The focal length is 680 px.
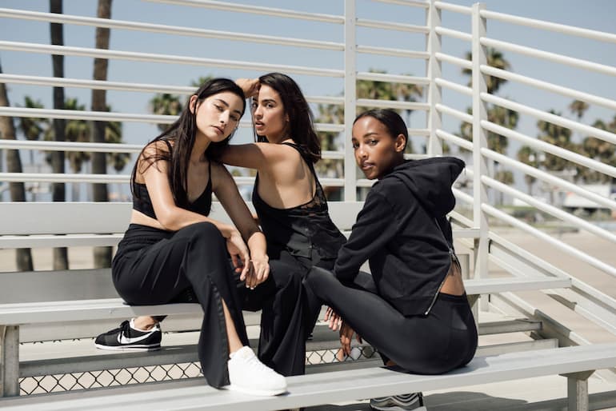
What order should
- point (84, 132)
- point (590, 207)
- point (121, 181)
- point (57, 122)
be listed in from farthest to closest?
point (590, 207) → point (84, 132) → point (57, 122) → point (121, 181)

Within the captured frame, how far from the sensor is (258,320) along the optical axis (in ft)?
13.4

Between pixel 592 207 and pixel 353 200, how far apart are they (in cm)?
7187

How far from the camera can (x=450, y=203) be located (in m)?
2.58

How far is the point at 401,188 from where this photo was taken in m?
2.49

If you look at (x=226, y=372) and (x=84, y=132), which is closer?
(x=226, y=372)

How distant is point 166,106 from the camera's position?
51.7 meters

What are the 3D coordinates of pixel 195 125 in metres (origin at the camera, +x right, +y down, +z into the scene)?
(-0.49, -0.35, 2.97)

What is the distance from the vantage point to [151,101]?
2233 inches

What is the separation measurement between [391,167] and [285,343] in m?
0.84

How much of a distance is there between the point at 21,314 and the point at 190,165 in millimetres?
915

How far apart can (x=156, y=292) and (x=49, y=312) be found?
1.33ft

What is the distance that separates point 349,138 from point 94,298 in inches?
91.7

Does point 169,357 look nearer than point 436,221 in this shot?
No

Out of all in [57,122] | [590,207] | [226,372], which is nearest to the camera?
[226,372]

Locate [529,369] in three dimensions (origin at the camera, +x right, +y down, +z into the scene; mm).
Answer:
(884, 654, 2729)

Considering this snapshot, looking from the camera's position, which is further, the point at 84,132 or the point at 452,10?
the point at 84,132

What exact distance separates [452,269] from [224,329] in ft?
2.87

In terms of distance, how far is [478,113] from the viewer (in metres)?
4.96

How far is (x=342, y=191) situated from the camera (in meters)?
5.52

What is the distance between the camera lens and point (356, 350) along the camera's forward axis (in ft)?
11.7

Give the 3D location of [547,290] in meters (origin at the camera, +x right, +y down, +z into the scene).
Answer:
(1.53, 0.55, 4.38)

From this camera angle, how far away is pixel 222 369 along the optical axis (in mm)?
2396
